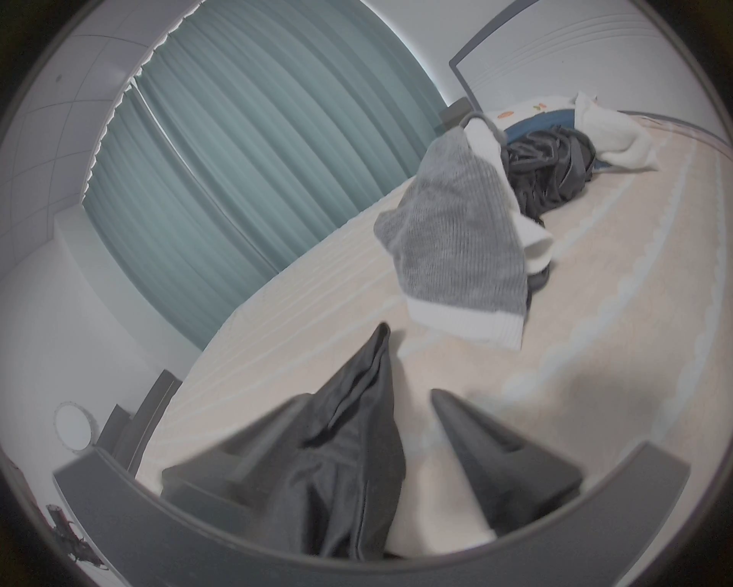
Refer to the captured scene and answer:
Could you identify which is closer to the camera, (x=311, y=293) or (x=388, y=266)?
(x=388, y=266)

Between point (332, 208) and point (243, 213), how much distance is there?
27.22 inches

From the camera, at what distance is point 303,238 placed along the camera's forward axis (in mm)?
1418

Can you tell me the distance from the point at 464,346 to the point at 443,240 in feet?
0.281

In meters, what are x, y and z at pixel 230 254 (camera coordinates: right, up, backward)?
(-1.137, 0.329, -1.443)

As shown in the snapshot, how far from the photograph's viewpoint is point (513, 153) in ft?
0.549

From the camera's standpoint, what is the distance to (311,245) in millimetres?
1451

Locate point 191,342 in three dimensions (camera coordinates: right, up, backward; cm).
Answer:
(-205.6, -56.9, -182.2)

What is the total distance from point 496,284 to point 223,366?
65.9cm

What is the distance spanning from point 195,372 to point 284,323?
72.9 cm

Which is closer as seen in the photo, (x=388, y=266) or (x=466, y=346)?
(x=466, y=346)

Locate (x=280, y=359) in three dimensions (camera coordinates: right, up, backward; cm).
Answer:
(-14.0, -10.8, -30.2)

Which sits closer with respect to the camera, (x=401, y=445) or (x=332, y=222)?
(x=401, y=445)

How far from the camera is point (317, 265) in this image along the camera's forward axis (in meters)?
0.671

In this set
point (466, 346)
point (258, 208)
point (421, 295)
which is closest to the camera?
point (466, 346)

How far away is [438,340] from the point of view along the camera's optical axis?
0.522 feet

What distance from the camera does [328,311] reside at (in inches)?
12.86

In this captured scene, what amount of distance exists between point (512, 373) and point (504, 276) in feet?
0.214

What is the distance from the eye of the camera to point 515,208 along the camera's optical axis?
0.411 feet

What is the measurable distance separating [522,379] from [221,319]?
2349mm

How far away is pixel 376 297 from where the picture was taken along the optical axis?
26.8cm

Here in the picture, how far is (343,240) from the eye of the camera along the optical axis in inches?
27.93

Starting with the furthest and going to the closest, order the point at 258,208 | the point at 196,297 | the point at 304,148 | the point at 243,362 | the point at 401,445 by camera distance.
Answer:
the point at 196,297, the point at 258,208, the point at 304,148, the point at 243,362, the point at 401,445
